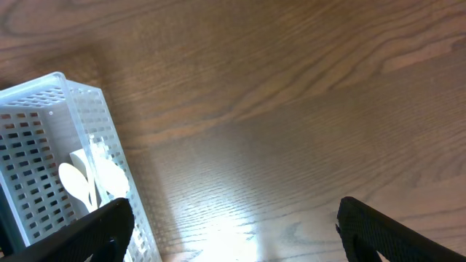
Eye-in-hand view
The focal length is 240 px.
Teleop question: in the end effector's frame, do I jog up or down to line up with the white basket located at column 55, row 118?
down
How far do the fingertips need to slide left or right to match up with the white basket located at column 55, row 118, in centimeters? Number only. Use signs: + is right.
-27.7
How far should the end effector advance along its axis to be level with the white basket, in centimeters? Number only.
26.8
